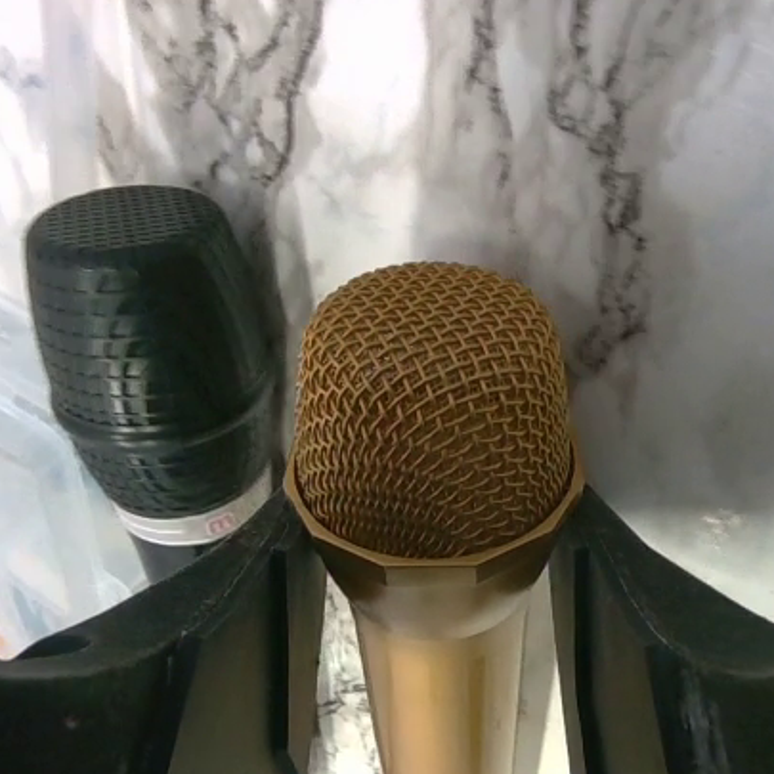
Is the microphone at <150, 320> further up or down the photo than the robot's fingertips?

Up.

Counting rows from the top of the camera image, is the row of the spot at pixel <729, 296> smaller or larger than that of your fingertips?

Smaller.

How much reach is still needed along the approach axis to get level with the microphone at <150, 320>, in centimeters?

1.8 centimeters.

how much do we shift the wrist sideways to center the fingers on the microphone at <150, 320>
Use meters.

0.052 meters to the left.

